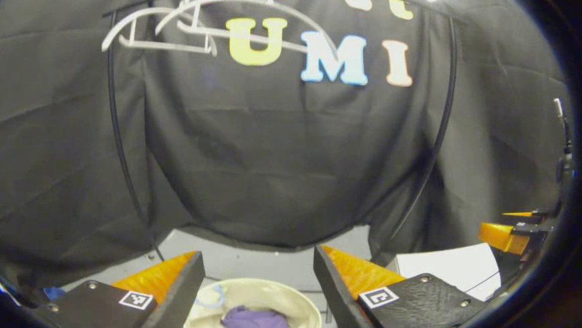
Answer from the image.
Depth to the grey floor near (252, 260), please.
I'd estimate 119.8 centimetres.
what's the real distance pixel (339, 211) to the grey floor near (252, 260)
About 65.5 centimetres apart.
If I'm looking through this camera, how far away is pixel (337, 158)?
It's roughly 116.6 centimetres from the lens.
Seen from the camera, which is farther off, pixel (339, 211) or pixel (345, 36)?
Pixel (339, 211), I'd say.
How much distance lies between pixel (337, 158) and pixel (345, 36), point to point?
Straight line: 75.0 centimetres.
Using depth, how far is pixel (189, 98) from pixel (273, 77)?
Looks like 46.2 centimetres.
